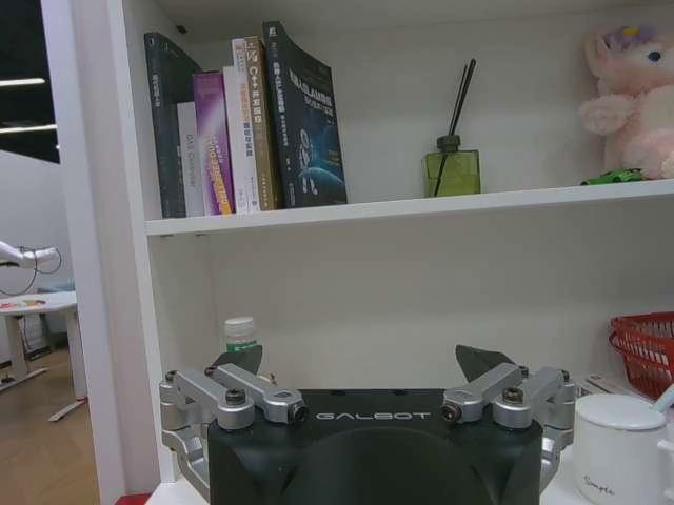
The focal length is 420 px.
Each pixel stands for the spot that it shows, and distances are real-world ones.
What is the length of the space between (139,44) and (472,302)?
659 millimetres

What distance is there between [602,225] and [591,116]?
0.211 meters

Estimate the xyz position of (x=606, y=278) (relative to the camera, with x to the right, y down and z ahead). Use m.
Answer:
(0.488, 0.035, 0.754)

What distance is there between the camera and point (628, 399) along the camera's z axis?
1.446 feet

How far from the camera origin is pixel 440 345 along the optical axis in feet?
2.509

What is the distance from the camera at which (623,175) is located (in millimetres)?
571

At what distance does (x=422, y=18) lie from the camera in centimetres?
69.9

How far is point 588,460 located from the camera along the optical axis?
1.445ft

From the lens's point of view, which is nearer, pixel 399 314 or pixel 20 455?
pixel 399 314

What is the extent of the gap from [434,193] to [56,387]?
371.0cm

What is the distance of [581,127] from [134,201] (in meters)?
0.737

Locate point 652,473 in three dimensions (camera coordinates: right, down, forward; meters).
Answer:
(0.309, 0.213, 0.409)

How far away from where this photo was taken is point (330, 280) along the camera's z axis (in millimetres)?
759

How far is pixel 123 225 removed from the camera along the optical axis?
676 mm

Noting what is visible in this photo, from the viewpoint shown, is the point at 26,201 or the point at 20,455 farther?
the point at 26,201

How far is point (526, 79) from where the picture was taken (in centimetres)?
73.2

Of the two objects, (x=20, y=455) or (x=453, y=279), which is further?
(x=20, y=455)
